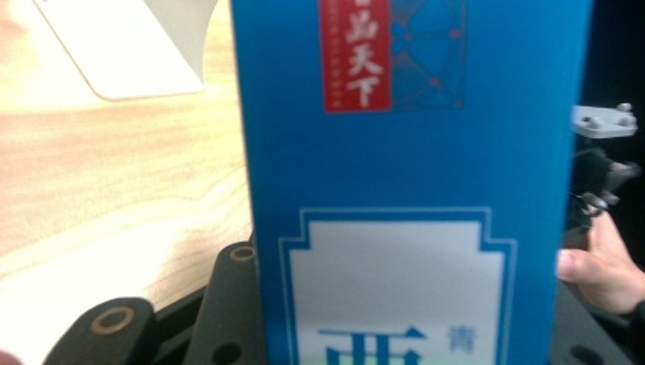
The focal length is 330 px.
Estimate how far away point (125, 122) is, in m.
0.229
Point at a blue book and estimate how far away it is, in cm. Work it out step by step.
Location: (408, 95)
Opposite edges: (250, 182), (566, 182)
Span in the image = 566 - 250 = 316 px
Physical span ≈ 4.1 cm
Depth = focal length × physical span / span in the image = 330 × 4.1 / 316 = 4.3 cm
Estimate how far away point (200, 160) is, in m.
0.248
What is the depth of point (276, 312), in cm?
5.2
